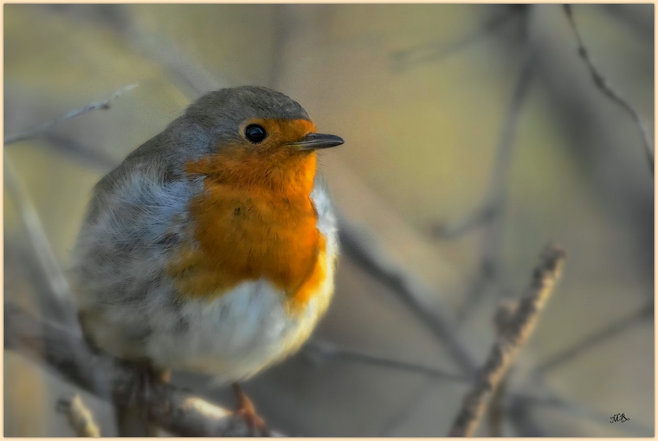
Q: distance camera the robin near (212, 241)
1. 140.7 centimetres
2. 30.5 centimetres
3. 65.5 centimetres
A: 2
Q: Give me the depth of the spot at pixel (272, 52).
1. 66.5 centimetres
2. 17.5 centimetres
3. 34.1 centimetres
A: 3
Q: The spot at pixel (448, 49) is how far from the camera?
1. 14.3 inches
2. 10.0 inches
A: 1
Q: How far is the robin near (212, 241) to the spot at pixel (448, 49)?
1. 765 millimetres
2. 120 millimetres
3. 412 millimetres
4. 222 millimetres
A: 2
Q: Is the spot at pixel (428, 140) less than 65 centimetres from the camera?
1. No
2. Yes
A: 2
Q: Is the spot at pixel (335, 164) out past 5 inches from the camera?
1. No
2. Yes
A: 2
